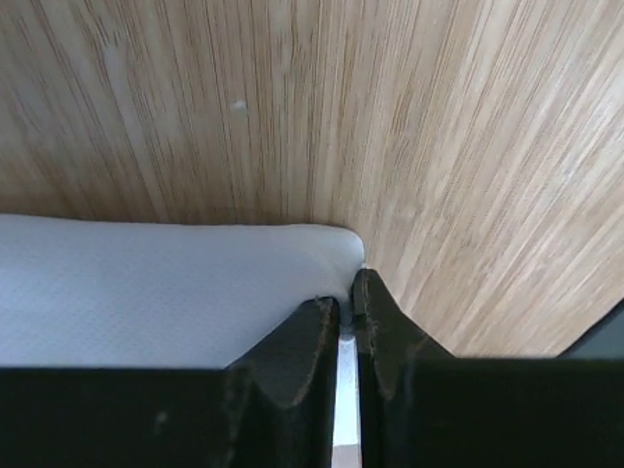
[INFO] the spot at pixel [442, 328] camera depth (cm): 21.5
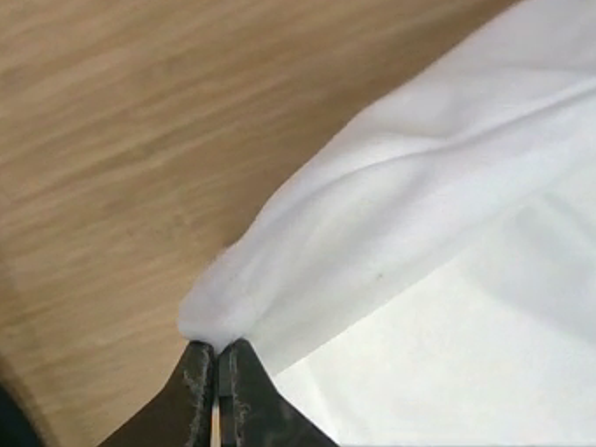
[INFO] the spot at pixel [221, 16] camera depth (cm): 27.6
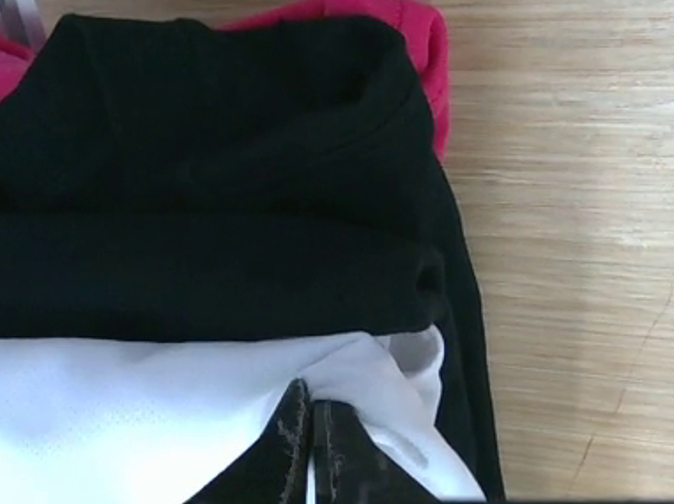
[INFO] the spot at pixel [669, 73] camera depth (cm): 18.1
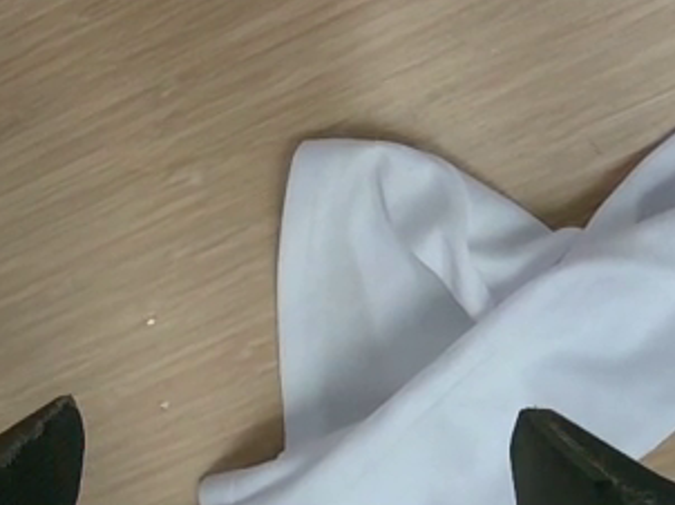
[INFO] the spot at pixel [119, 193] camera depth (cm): 33.1
